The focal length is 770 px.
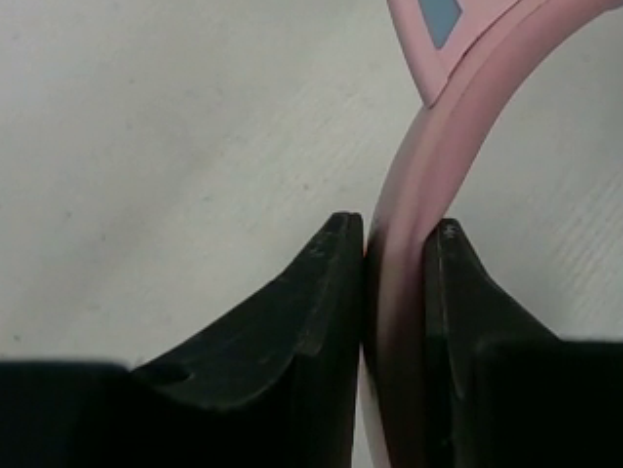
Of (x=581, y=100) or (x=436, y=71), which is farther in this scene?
(x=581, y=100)

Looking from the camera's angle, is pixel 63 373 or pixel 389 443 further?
pixel 389 443

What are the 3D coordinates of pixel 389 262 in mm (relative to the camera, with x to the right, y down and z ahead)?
(13, 5, 129)

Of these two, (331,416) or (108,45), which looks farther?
(108,45)

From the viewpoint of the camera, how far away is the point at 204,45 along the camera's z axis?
13.91 inches

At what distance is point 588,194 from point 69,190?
0.778 ft

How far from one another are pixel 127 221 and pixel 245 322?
25.3 cm

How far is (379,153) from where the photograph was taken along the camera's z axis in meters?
0.353

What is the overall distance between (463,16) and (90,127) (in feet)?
0.793

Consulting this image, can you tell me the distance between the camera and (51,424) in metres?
0.036

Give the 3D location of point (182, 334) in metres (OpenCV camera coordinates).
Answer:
(-0.052, 0.041, 0.335)

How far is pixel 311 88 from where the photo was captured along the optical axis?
1.164ft

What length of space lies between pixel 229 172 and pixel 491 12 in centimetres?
22.1

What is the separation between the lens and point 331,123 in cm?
35.3

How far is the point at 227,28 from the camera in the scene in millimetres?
355

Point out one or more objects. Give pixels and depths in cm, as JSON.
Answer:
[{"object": "pink headband", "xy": [477, 92], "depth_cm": 13.2}]

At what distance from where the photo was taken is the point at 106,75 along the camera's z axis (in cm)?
34.8

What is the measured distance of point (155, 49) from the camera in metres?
0.351
